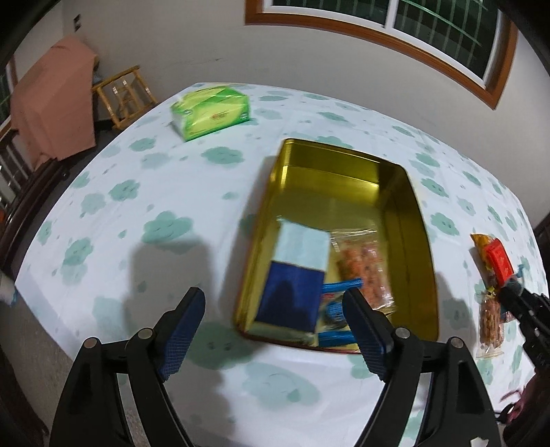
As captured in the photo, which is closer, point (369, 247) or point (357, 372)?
point (357, 372)

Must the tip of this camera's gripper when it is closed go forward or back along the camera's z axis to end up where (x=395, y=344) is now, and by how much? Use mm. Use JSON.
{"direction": "back", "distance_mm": 66}

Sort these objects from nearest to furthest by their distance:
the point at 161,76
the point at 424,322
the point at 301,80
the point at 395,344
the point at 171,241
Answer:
the point at 395,344 → the point at 424,322 → the point at 171,241 → the point at 301,80 → the point at 161,76

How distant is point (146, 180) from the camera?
0.28m

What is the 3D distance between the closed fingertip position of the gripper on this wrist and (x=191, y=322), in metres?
0.06

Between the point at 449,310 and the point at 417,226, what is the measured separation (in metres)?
0.12

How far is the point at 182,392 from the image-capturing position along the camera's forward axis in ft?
0.45

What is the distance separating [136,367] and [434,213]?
1.270 ft

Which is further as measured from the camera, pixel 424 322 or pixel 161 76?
pixel 161 76

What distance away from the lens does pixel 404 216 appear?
0.24 m

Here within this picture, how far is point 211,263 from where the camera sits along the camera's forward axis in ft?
0.69

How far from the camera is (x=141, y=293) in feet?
0.60

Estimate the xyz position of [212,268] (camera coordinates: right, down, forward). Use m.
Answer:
(-0.062, 0.035, 0.207)

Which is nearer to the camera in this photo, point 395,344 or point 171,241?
point 395,344

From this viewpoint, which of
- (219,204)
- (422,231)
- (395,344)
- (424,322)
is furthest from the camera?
(219,204)

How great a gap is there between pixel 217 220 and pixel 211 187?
0.06m

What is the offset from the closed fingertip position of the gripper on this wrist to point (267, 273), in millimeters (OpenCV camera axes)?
(-6, 1, 58)

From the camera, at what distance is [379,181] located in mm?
279

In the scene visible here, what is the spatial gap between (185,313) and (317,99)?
1.846ft

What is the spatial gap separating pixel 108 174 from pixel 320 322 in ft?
1.31

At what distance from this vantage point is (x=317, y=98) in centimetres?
47.4

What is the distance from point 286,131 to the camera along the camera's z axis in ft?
1.17

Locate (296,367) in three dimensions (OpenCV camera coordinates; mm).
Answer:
(20, 117, 159)

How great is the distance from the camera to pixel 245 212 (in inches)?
9.75

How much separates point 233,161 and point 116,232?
0.20 m

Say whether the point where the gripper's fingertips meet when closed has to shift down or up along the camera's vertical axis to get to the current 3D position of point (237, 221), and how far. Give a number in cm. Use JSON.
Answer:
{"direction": "up", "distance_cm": 4.8}

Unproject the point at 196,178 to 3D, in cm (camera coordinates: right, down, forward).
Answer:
(-10.9, -7.8, 27.6)
